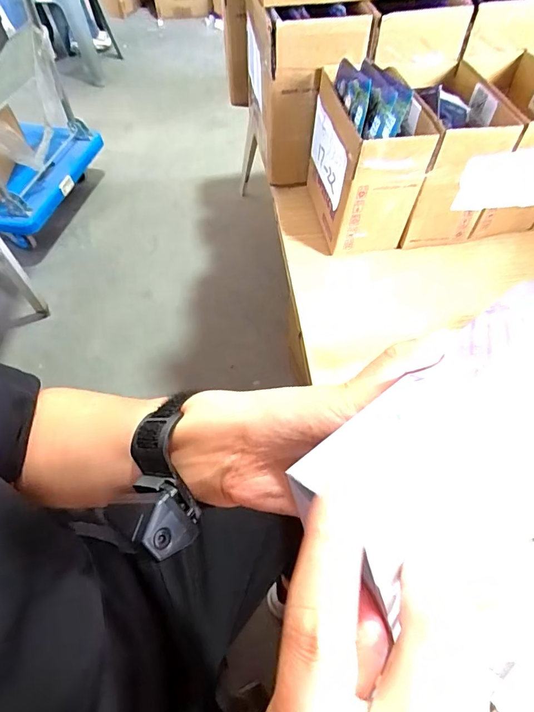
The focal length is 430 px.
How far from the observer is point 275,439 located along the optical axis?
0.237 m

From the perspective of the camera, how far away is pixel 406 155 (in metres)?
0.435

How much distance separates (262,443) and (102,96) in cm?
274.7

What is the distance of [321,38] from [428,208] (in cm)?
22.2

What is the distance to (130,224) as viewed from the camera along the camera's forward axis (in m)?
1.833

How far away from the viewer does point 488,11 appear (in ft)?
1.596

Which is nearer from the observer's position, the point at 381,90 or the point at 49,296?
the point at 381,90

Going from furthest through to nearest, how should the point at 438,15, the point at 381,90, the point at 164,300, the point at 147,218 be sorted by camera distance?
1. the point at 147,218
2. the point at 164,300
3. the point at 438,15
4. the point at 381,90

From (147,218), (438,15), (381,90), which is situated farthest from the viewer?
(147,218)

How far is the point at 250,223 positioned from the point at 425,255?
1.290 metres

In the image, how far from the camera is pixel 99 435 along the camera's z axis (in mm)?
328

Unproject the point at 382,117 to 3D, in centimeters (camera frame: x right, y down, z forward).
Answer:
(11.1, -22.9, 41.2)

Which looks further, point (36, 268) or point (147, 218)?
point (147, 218)

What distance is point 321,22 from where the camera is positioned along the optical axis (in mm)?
468

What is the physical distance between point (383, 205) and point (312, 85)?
176mm

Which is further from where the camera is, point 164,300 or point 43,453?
point 164,300

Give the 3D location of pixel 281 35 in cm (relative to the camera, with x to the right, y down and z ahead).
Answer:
(1.5, -34.8, 46.8)

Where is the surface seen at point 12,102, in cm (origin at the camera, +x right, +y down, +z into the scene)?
(-89.7, -89.5, 151.7)

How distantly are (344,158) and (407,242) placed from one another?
0.459 feet

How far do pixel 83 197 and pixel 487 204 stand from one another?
1.853 metres

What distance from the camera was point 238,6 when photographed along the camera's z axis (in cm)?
65.0

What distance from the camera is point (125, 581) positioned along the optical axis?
18.00 inches

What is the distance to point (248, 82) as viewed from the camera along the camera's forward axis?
68.6cm
